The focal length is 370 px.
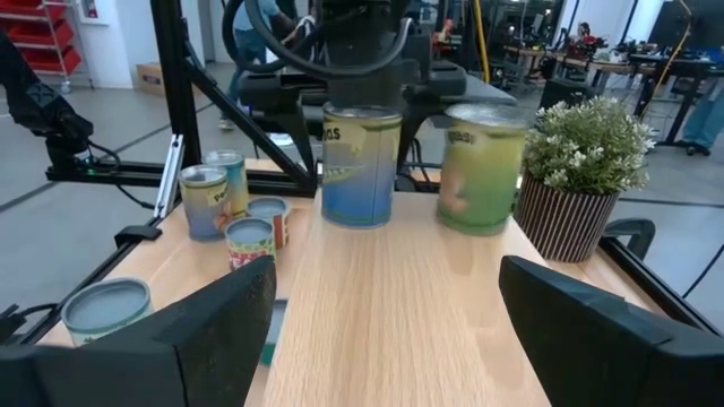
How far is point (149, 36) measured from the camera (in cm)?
501.2

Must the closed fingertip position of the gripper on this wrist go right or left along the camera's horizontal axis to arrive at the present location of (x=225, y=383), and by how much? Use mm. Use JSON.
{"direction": "left", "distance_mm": 38}

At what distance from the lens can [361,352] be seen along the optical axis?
202 millimetres

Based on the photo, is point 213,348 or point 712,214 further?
point 712,214

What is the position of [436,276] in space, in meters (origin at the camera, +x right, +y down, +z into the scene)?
(0.057, 0.051, 0.269)

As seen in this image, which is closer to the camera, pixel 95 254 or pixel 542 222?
pixel 542 222

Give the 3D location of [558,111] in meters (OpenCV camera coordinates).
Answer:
(0.285, -0.136, 0.520)

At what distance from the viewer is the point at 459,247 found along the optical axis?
0.306m

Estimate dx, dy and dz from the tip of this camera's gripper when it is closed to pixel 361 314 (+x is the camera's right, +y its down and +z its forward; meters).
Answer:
(-0.009, 0.049, 0.119)

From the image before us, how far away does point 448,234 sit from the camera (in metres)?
0.323

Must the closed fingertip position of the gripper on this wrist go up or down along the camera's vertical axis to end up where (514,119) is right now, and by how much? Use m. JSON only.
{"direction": "up", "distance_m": 0.092}

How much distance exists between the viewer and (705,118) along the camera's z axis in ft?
12.163

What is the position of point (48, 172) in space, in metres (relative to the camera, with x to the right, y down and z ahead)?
(-0.598, -0.066, 0.695)

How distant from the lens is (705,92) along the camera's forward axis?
3.702 m

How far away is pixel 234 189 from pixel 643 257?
693 millimetres

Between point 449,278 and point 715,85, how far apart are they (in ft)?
16.305

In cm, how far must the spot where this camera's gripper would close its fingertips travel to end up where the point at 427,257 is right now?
18.8

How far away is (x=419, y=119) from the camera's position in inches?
12.77

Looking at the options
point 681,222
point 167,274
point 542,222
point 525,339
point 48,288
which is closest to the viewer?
point 525,339

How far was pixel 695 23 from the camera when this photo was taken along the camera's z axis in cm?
350.3

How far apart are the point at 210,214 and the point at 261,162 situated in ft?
1.045

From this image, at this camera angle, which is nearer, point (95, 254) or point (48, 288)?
point (48, 288)

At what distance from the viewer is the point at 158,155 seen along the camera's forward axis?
9.892ft

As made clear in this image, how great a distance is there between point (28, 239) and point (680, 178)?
5.158m

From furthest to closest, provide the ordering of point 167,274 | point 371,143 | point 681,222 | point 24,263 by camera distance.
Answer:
point 681,222, point 24,263, point 167,274, point 371,143

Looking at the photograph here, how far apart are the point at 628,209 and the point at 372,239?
10.830 feet

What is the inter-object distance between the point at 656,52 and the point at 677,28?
24.5cm
